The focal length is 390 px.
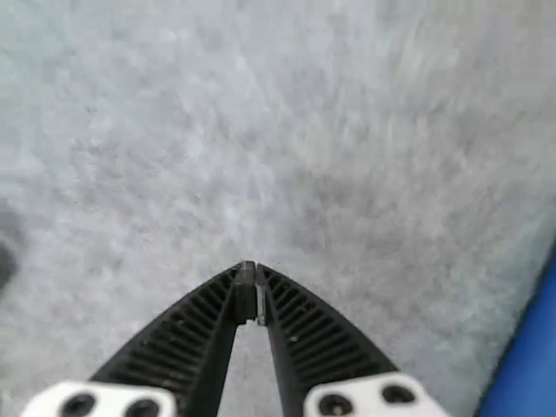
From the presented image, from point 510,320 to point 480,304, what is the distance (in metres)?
0.02

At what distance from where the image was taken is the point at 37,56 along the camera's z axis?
130 millimetres

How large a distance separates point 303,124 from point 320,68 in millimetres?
19

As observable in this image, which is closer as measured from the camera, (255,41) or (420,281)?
(255,41)

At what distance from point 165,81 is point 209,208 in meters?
0.05

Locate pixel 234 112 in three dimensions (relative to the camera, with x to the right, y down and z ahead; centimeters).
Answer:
(-1.2, -3.2, 13.7)

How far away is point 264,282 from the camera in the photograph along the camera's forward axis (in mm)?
116

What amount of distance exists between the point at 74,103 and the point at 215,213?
60mm

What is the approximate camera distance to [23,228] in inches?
5.60

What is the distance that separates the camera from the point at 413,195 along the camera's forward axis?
0.15m

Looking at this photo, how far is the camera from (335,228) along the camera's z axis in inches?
5.86

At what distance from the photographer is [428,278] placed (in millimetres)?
155

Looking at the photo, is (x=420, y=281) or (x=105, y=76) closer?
(x=105, y=76)

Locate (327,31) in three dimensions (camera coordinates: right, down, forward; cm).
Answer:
(2.0, -5.7, 13.2)

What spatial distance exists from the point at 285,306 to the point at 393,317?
0.07 m

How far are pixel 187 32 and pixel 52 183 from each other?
0.230ft

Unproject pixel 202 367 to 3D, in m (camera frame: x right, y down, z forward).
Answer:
(-0.014, 0.035, 0.085)

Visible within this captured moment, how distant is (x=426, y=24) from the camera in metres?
0.13

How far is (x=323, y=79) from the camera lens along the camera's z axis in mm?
135

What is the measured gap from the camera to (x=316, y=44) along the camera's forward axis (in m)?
0.13
